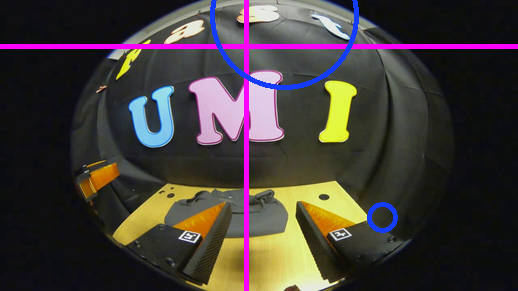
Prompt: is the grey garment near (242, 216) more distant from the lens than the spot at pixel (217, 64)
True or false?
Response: True

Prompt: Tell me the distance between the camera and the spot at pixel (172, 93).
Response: From the viewpoint of this photo, the spot at pixel (172, 93) is 414 mm away.

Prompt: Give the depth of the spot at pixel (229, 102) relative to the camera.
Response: The spot at pixel (229, 102) sits 447 mm from the camera.

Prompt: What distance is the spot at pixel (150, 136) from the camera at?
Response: From the lens, the spot at pixel (150, 136) is about 464 mm away.

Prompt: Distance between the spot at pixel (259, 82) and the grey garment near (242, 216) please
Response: The vector from the spot at pixel (259, 82) to the grey garment near (242, 216) has a length of 601 mm.

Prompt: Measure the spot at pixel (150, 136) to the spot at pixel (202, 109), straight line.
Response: Measured point to point, the spot at pixel (150, 136) and the spot at pixel (202, 109) are 326 mm apart.

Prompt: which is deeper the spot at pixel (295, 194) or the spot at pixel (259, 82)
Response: Of the spot at pixel (295, 194) and the spot at pixel (259, 82), the more distant from the viewpoint is the spot at pixel (295, 194).

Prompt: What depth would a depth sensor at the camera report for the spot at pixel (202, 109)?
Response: The distance from the camera to the spot at pixel (202, 109) comes out to 451 mm.

